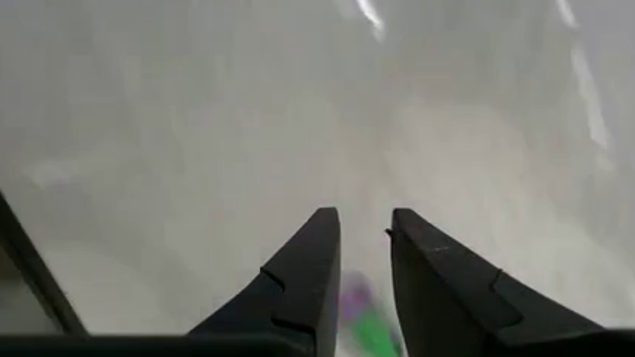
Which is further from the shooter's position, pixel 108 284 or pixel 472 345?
pixel 108 284

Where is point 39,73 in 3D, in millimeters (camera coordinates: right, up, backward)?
(-135, 51, -237)

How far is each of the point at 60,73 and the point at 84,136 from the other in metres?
0.032

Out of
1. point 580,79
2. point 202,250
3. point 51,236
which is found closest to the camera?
point 580,79

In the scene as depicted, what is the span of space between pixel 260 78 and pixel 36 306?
20.5 centimetres

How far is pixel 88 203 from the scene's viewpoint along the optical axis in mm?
259

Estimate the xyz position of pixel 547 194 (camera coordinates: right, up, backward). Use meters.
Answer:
(0.095, -0.007, -0.199)

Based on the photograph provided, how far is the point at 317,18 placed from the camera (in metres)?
0.196

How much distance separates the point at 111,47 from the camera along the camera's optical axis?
22.2 cm

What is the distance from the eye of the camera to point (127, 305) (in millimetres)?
278

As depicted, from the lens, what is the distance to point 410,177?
8.30 inches

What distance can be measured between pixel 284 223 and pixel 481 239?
0.090 metres

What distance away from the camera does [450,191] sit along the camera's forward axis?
0.209 meters

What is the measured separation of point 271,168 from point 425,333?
5.91 inches

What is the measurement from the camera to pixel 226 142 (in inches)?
8.90

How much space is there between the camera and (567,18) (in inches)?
6.86

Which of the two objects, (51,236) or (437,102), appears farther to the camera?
(51,236)

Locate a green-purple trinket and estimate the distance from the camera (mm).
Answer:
(369, 326), 242 mm
